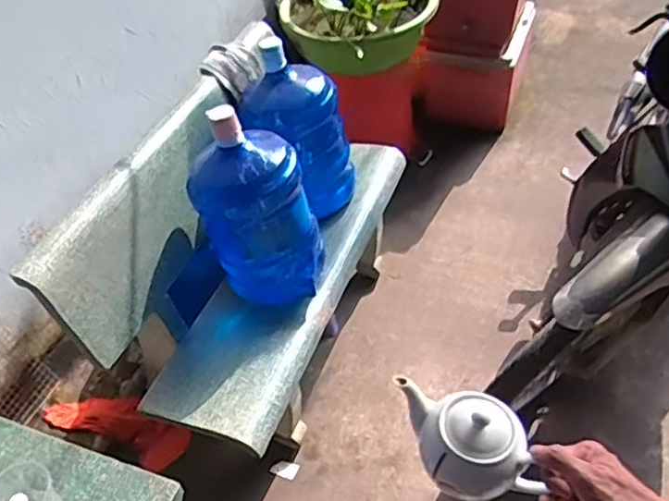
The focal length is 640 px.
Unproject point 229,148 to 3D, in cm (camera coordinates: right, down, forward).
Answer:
(-22.3, -21.8, 134.8)

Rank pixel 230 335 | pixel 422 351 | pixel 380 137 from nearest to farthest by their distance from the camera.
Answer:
1. pixel 230 335
2. pixel 422 351
3. pixel 380 137

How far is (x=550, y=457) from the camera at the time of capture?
0.61m

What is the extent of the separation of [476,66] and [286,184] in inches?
45.29

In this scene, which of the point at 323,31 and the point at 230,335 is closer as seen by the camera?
the point at 230,335

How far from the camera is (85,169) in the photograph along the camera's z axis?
5.683ft

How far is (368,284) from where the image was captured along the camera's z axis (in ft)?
6.65

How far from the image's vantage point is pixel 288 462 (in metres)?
1.66

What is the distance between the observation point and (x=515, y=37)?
231.0cm

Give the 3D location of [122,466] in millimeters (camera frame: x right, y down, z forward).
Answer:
(-359, 366, 1064)

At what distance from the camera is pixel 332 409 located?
1.78 m

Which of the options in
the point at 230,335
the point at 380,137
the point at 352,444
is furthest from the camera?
the point at 380,137

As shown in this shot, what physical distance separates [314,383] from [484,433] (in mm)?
1241

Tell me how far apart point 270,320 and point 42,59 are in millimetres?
856

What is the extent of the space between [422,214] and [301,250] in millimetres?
999

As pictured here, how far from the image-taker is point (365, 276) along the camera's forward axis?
2.01 meters

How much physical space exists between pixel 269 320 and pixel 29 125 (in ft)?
2.51

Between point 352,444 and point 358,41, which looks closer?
point 352,444

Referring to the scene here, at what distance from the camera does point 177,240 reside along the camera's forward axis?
59.65 inches

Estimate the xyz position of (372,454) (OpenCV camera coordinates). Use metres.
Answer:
(0.099, 0.536, 1.673)

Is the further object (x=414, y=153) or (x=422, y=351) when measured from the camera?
(x=414, y=153)

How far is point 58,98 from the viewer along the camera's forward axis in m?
1.62

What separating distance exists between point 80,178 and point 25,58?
34.5 centimetres
